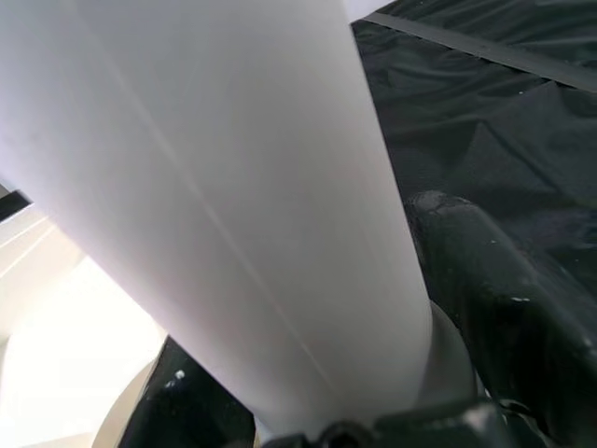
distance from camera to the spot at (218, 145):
5 cm
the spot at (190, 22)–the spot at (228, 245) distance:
3 cm
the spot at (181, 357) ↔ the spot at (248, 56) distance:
5 cm
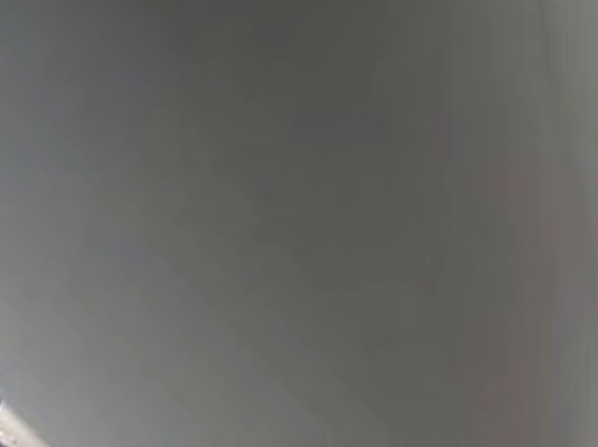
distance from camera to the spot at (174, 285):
5 cm
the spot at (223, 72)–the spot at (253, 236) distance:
1 cm
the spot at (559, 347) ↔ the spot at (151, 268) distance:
3 cm
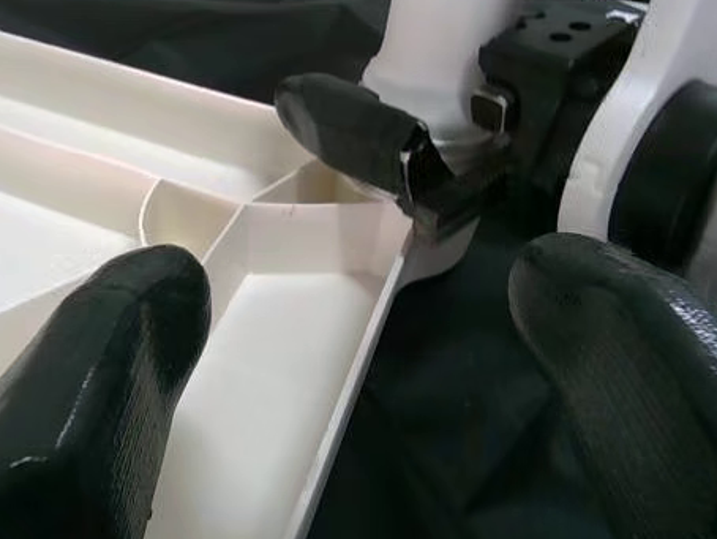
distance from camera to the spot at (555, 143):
16 cm
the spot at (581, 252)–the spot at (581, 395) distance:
2 cm
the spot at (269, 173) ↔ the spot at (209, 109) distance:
3 cm
